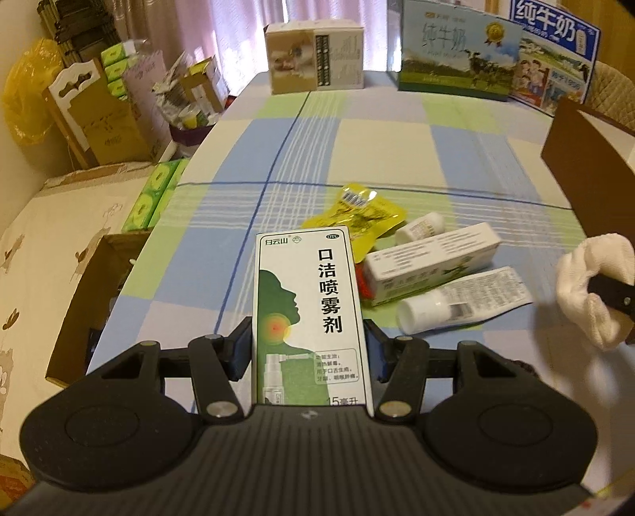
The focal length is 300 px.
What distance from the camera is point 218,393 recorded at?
6.6cm

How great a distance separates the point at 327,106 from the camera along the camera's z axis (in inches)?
18.19

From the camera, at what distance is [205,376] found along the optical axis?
0.074 meters

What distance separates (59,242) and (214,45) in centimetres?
119.3

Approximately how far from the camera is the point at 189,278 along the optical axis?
0.849ft

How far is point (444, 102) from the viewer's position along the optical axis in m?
0.473

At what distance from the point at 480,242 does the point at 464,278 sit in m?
0.033

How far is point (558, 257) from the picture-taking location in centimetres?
24.2

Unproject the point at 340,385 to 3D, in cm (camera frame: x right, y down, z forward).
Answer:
(1.3, 5.6, 11.6)

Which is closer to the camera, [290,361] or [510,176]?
[290,361]

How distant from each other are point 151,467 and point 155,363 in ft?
0.139

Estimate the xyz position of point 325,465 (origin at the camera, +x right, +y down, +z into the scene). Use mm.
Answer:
(3, 39, 45)

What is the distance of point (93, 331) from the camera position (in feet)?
1.481

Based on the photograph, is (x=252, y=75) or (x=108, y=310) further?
(x=252, y=75)

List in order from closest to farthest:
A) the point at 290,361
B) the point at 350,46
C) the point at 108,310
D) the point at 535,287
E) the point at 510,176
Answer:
the point at 290,361, the point at 535,287, the point at 510,176, the point at 350,46, the point at 108,310

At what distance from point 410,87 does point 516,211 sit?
13.68 inches

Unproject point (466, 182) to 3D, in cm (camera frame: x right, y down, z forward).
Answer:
(19.3, -8.7, 32.3)

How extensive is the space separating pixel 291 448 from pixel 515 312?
0.245 meters

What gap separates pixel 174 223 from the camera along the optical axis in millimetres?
309

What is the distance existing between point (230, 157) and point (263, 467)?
1.289ft

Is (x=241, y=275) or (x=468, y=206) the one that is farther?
(x=468, y=206)

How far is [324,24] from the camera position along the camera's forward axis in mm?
431

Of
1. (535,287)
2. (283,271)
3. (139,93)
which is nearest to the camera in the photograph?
(283,271)
